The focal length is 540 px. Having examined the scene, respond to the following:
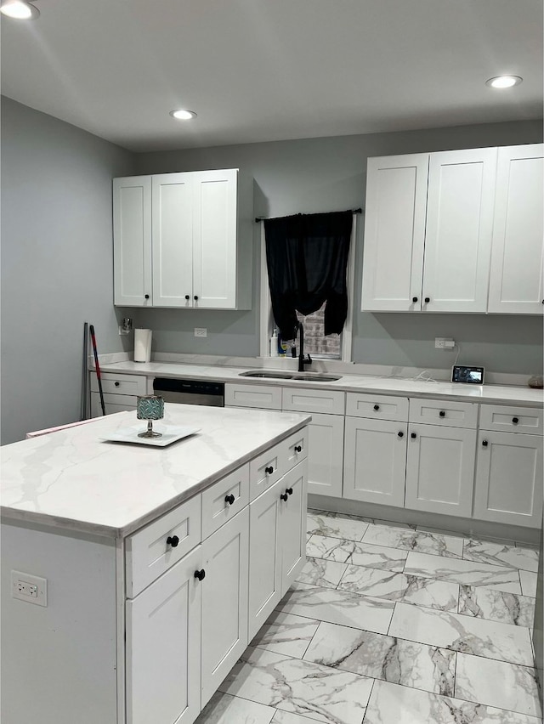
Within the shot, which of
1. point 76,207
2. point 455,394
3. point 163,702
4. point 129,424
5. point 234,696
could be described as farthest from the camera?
point 76,207

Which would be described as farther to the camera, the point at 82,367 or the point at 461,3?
the point at 82,367

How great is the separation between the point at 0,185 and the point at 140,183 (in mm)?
1248

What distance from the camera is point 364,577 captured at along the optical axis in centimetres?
299

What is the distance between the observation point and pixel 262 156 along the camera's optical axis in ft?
14.6

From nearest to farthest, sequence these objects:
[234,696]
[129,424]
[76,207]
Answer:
1. [234,696]
2. [129,424]
3. [76,207]

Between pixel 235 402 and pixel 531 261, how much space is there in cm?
226

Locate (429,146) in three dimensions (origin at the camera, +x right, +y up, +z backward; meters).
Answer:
(1.18, 1.61, -4.01)

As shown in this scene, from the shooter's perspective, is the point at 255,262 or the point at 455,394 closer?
the point at 455,394

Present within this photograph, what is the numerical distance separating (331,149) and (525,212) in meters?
1.57

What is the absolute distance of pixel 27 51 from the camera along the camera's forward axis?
9.47ft

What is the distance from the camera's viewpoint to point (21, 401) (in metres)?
3.79

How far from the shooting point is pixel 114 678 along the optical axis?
4.48 feet

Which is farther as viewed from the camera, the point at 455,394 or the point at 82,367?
the point at 82,367

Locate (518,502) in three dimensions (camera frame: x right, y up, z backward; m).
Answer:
(1.56, -0.89, -3.41)

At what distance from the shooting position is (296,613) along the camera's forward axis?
103 inches

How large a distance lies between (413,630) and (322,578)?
606 millimetres

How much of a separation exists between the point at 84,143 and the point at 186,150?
877 mm

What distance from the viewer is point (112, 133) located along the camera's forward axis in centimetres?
430

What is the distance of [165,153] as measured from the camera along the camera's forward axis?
478 centimetres

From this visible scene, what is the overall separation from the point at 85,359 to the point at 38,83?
2.02 meters

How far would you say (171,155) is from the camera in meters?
4.76

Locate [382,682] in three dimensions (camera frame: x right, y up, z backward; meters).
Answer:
(0.44, -1.28, -2.15)
